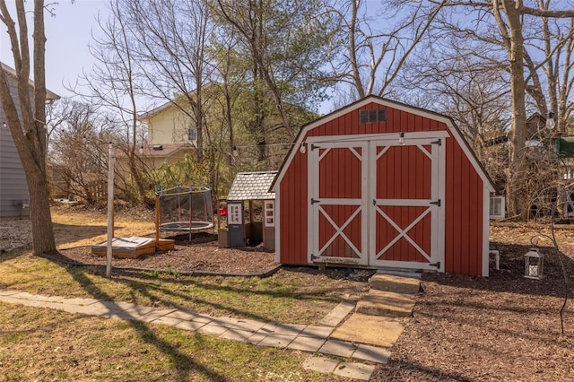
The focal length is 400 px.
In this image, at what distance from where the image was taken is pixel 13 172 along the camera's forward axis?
577 inches

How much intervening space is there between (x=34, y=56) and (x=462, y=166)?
8197mm

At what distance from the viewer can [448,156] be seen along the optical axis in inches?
245

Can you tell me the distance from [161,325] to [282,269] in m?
3.00

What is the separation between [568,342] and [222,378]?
3152 millimetres

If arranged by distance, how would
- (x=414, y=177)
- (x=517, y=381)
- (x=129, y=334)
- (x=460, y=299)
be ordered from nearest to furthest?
(x=517, y=381)
(x=129, y=334)
(x=460, y=299)
(x=414, y=177)

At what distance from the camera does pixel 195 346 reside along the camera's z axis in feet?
12.3

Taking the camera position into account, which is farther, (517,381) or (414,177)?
(414,177)

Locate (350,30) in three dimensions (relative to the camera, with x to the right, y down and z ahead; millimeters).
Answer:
(2452, -6243, 15555)

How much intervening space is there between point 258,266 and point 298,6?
11.5 metres

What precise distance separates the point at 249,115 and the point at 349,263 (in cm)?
1102

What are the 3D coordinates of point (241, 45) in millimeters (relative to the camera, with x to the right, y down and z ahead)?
(-1781, -5732, 15773)

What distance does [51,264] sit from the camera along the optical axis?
7.57m

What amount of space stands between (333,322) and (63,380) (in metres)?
2.56

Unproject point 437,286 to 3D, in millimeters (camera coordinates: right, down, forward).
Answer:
(2117, 1346, 5652)

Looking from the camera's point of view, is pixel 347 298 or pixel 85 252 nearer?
pixel 347 298

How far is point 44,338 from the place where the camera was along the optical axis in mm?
4055

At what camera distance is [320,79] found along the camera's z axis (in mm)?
16109

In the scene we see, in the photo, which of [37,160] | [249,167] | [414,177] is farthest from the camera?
[249,167]

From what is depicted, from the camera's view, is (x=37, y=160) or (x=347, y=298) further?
(x=37, y=160)

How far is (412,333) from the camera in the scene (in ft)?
13.1

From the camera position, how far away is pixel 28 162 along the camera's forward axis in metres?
7.96

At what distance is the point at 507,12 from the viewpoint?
12.4m
